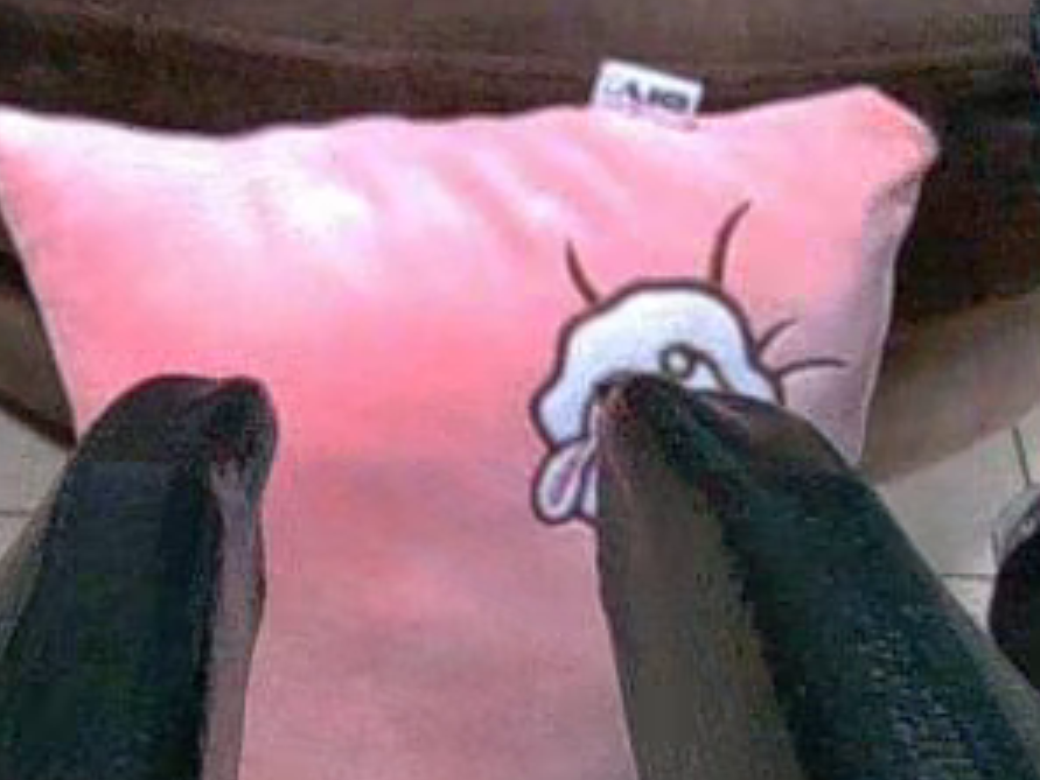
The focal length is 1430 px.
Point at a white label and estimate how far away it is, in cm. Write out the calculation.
Position in the image: (646, 92)
Endpoints: (595, 80), (697, 106)
Apparent size = sqrt((697 - 595)^2 + (106 - 80)^2) = 105 px
Real size ≈ 3.0 cm
Distance from the camera = focal length * real size / apparent size = 1430 * 3.0 / 105 = 40.9 cm
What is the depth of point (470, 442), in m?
0.393
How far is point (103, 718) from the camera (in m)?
0.061
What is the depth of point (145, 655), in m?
0.064
